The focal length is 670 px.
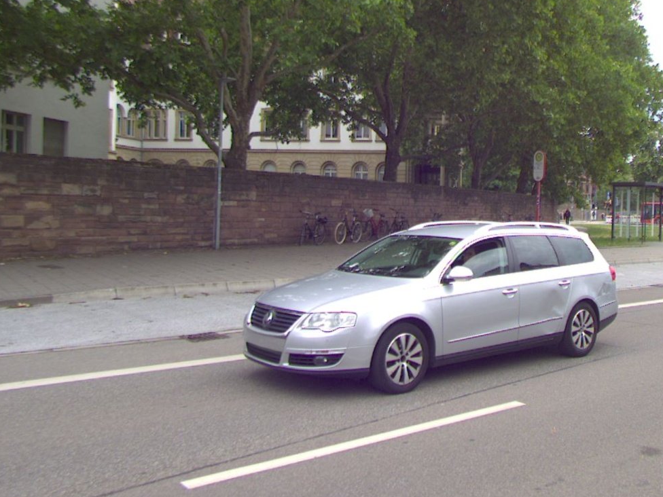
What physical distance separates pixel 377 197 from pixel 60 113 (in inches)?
505

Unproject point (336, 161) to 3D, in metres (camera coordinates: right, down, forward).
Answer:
(0.55, -7.51, 59.92)

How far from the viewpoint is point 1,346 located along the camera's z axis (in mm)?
8160

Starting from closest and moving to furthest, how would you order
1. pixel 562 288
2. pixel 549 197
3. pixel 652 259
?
1. pixel 562 288
2. pixel 652 259
3. pixel 549 197

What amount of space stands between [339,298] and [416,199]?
2174 cm

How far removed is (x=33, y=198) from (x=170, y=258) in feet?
10.3

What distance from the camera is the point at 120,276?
12.8 meters

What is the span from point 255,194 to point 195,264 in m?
5.47

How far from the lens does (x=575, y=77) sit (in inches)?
1011

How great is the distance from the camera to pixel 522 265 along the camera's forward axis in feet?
22.9

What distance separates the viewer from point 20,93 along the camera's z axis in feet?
82.5

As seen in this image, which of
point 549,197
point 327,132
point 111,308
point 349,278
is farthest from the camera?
point 327,132

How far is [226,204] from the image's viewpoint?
1942 centimetres

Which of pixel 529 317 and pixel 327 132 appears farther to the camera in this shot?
pixel 327 132

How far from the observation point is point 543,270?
710cm

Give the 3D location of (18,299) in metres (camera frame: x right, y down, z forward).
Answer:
(-4.69, 0.73, 10.67)

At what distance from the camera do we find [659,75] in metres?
37.5

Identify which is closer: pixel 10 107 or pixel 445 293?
pixel 445 293

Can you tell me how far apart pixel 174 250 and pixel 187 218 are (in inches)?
39.4

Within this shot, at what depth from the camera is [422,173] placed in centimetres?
6238

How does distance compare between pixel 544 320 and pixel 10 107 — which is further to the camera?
pixel 10 107

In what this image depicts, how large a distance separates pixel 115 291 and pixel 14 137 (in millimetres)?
16752

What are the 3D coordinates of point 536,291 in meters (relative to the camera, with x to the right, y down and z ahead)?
(2.17, 0.44, 6.96)
